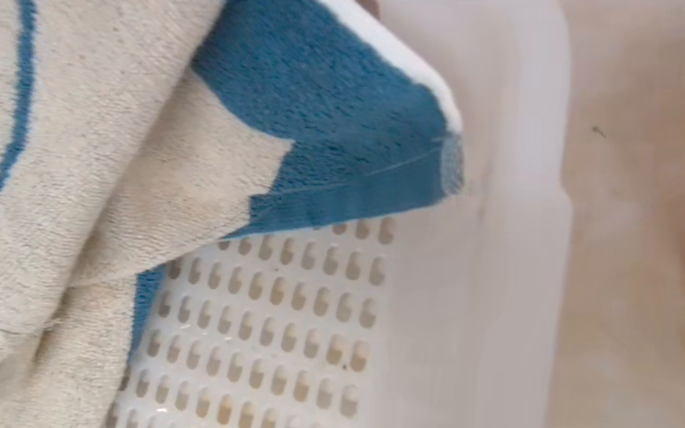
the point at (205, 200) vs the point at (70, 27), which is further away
The farther one is the point at (205, 200).
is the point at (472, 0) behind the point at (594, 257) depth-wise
nope
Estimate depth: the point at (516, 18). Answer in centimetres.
Depth: 14.9 centimeters.
